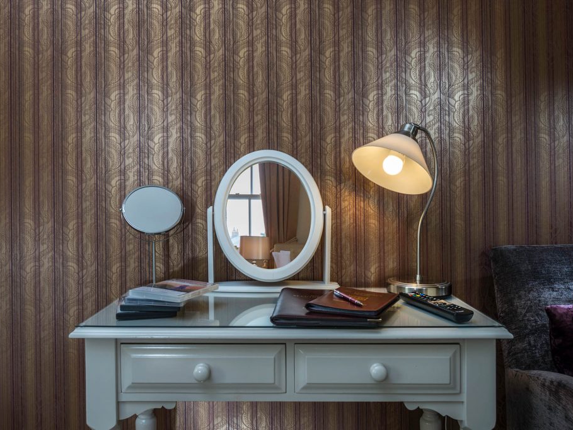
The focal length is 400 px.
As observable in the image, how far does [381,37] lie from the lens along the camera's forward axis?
1.68m

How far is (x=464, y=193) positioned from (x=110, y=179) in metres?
1.49

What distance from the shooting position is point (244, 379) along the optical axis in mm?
1150

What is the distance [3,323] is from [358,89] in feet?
5.86

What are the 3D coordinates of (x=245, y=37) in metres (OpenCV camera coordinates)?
(-0.17, -0.75, 1.69)

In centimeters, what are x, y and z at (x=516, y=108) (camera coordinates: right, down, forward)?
(98, -45, 168)

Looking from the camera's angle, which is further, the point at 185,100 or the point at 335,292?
the point at 185,100

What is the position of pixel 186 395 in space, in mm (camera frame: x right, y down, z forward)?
(-290, 521, 1167)

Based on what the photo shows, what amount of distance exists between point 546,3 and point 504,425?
71.2 inches

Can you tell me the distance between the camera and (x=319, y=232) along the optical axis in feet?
5.15

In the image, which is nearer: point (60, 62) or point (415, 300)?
point (415, 300)

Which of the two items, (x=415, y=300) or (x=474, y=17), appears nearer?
(x=415, y=300)

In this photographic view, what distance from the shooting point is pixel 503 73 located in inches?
66.2

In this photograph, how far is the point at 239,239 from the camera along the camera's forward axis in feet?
5.13

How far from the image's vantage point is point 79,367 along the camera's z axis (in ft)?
5.58

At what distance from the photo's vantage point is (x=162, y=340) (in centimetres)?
116

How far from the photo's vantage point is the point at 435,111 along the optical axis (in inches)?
66.0

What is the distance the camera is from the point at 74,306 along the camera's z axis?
5.59 feet

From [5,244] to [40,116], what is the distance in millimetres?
557

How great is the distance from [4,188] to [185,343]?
45.2 inches

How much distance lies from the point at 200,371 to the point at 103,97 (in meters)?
1.21
